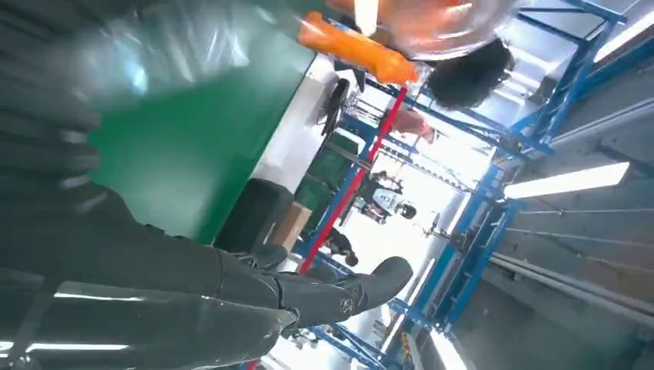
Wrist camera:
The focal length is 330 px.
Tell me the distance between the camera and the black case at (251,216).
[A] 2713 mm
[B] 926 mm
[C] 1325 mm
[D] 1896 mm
B
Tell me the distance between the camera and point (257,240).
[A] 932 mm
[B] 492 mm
A
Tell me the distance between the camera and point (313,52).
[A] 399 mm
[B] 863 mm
B
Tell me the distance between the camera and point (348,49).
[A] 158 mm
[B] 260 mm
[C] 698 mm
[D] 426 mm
C
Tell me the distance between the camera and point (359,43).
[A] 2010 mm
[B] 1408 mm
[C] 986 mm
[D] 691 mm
D
